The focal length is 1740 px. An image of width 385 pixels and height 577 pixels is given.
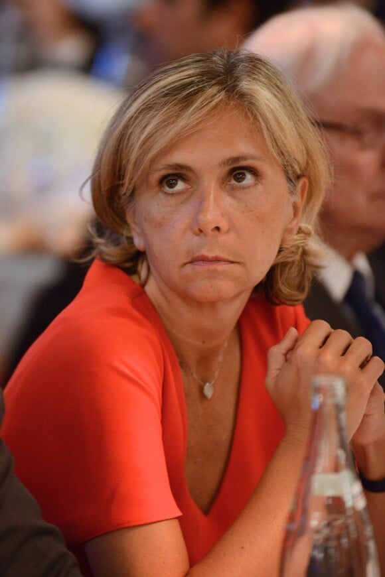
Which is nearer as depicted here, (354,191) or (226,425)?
(226,425)

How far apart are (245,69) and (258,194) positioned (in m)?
0.20

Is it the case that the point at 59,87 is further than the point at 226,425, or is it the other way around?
the point at 59,87

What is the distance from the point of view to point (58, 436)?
250cm

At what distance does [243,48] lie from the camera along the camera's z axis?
9.35 feet

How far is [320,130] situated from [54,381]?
2.34 ft

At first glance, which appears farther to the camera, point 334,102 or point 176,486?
point 334,102

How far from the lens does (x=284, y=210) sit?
2732 mm

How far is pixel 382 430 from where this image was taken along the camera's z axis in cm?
269

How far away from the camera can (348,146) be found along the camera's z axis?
13.7 ft

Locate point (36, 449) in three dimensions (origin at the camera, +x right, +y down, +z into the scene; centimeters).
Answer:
(-23, 24, 254)

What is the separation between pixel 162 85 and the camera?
2.57 meters

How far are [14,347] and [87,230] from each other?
214 cm

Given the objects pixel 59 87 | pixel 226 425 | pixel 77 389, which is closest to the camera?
pixel 77 389

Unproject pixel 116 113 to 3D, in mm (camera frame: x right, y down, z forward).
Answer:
(-119, -274, 2727)

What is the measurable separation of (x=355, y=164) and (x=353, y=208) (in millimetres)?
108

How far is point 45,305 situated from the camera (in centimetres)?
381

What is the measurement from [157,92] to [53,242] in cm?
499

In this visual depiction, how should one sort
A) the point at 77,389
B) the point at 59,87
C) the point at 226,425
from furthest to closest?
the point at 59,87
the point at 226,425
the point at 77,389

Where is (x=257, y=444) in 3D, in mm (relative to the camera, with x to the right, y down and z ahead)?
(109, 260, 2914)

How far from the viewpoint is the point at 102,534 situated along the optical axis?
2348 millimetres

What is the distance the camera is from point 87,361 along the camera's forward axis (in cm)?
249

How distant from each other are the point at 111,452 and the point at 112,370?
0.15m
